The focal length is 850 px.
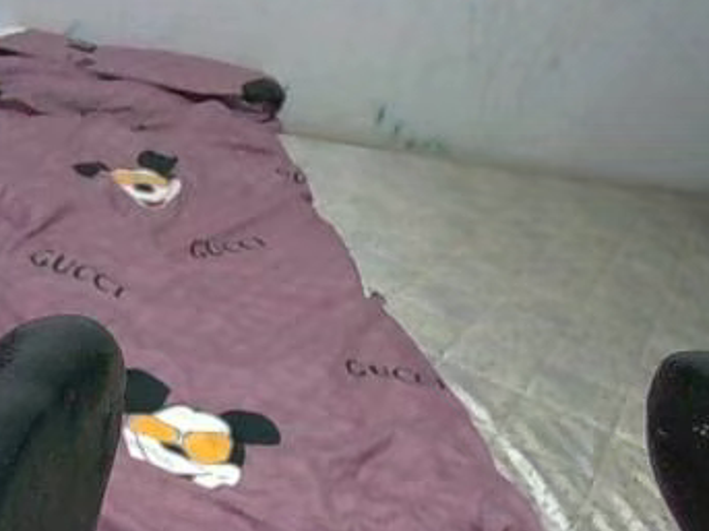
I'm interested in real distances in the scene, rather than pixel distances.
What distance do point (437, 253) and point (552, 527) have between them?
0.516 m

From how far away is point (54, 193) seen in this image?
3.054 feet

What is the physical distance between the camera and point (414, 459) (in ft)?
2.264

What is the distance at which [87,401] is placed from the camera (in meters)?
0.088

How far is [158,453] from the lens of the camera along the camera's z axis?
2.021ft

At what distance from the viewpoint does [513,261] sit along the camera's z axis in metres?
1.212

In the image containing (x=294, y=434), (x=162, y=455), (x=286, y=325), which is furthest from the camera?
(x=286, y=325)

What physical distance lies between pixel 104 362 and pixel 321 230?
0.949m

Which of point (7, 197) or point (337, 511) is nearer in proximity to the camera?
point (337, 511)

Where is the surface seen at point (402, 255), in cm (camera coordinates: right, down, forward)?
(6.2, -1.2, 112.5)

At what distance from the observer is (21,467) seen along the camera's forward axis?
0.069 metres

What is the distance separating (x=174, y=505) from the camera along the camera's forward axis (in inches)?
22.45

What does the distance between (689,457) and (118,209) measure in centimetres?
90.5

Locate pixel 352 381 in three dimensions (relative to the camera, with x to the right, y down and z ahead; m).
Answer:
(-0.003, 0.107, 0.771)

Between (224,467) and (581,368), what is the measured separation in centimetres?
50.1

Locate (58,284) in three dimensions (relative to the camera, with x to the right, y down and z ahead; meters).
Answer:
(-0.279, 0.018, 0.788)

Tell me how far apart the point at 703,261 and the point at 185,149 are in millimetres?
896

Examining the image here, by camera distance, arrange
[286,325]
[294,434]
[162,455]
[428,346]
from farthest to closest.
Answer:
[428,346] → [286,325] → [294,434] → [162,455]

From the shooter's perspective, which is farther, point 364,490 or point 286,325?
point 286,325

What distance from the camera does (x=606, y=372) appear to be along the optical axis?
97.7cm

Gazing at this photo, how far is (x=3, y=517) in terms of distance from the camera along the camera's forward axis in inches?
2.56

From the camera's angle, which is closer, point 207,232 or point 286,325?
point 286,325

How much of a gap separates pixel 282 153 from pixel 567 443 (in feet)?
2.000
